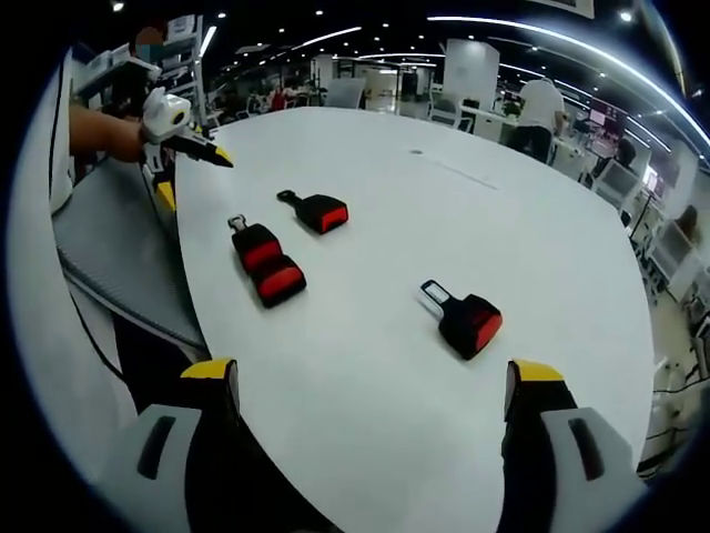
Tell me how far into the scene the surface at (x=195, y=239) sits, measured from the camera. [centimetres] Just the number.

32.4

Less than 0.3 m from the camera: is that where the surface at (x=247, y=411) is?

Yes

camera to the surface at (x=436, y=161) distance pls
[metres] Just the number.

0.626

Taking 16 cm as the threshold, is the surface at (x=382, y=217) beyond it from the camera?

Yes

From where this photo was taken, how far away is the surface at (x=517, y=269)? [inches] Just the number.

11.8

